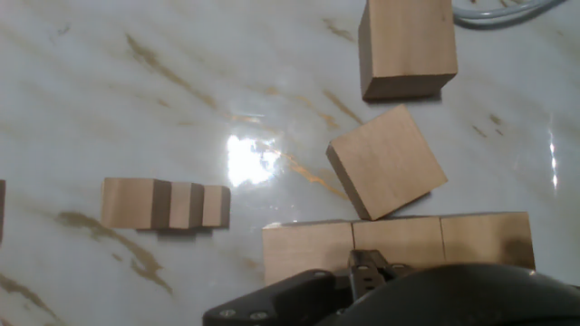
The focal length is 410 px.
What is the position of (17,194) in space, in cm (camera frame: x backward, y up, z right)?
(-31.8, -2.3, -21.5)

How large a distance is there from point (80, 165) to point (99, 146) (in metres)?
0.020

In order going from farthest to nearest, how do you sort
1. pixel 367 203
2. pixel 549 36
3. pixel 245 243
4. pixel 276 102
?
1. pixel 549 36
2. pixel 276 102
3. pixel 245 243
4. pixel 367 203

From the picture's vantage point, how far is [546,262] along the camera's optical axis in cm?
34.0

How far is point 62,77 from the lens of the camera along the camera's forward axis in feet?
1.105

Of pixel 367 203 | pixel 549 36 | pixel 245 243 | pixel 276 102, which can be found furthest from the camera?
pixel 549 36

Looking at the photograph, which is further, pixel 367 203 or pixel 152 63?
pixel 152 63

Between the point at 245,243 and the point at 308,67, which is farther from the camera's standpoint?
the point at 308,67

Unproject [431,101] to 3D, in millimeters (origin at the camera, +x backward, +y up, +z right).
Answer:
(-356, 55, 118)

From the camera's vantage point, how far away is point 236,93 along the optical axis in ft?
1.134

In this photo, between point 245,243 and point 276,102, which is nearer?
point 245,243

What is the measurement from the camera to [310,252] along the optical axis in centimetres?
24.8

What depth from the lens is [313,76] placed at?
35.3 centimetres

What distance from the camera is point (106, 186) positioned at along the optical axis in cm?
23.8

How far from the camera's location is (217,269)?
0.320 meters

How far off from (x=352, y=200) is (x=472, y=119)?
0.136 meters

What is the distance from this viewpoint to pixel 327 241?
0.250 m

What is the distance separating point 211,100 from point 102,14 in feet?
0.389

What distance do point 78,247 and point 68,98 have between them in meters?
0.120

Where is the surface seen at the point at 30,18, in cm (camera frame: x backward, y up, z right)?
(-34.3, 12.2, -22.2)

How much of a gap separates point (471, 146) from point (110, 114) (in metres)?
0.303

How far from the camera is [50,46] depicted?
1.117ft
